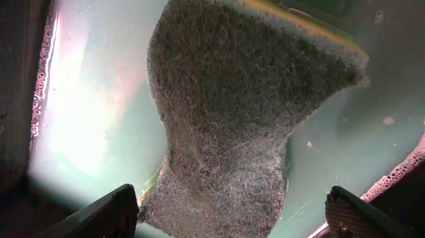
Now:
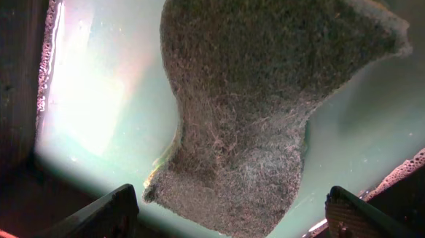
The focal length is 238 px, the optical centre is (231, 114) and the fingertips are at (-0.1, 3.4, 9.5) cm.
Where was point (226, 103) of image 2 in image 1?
[207, 131]
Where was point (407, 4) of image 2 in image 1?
[370, 36]
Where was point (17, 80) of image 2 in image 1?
[12, 108]
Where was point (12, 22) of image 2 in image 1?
[8, 57]
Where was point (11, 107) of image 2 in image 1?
[5, 134]
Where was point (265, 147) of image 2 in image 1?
[248, 168]
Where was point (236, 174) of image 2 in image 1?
[221, 195]
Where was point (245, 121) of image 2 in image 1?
[226, 146]
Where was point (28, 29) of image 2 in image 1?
[23, 62]
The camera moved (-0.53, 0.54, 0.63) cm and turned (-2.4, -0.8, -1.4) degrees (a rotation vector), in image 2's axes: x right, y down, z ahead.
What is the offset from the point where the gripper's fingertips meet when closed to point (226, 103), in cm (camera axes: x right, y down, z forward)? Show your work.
In image 1: (207, 131)
Lens distortion: small
With the camera's turn undone = (207, 131) rotated by (2.4, 0.8, 1.4) degrees = (210, 120)
Disparity in y = 120 - 103 = 17 px
Pixels from centre = 120 - 114 = 6 px
Depth = (focal length × move down - pixels from centre × move ahead) / disparity = (238 × 0.54 - 6 × 0.63) / 17 = (128.52 - 3.78) / 17 = 124.74 / 17 = 7.3 cm
Right of the camera = (x - centre x) × depth / focal length = (226 - 231) × 7.3 / 238 = -0.2 cm
Down from the camera = (y - centre y) × depth / focal length = (103 - 114) × 7.3 / 238 = -0.3 cm
Offset = (right, down, depth) - fingertips = (-0.2, -0.3, 7.3) - (-0.1, 3.4, 9.5) = (-0.1, -3.7, -2.2) cm
If I closed now, would that point be between the fingertips? no
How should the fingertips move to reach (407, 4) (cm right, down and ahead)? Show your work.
In image 1: (370, 36)
Lens distortion: small
With the camera's turn undone = (370, 36) rotated by (2.4, 0.8, 1.4) degrees = (379, 28)
Disparity in x = 379 - 407 = -28 px
Pixels from centre = 379 - 231 = 148 px
Depth = (focal length × move right - pixels from centre × move ahead) / disparity = (238 × (-0.53) - 148 × 0.63) / (-28) = (-126.14 - 93.24) / (-28) = -219.38 / (-28) = 7.8 cm
Right of the camera = (x - centre x) × depth / focal length = (407 - 231) × 7.8 / 238 = 5.8 cm
Down from the camera = (y - centre y) × depth / focal length = (4 - 114) × 7.8 / 238 = -3.6 cm
Offset = (right, down, depth) - fingertips = (5.8, -3.6, 7.8) - (-0.1, 3.4, 9.5) = (5.9, -7.0, -1.7) cm
If I closed now, would that point be between the fingertips? no
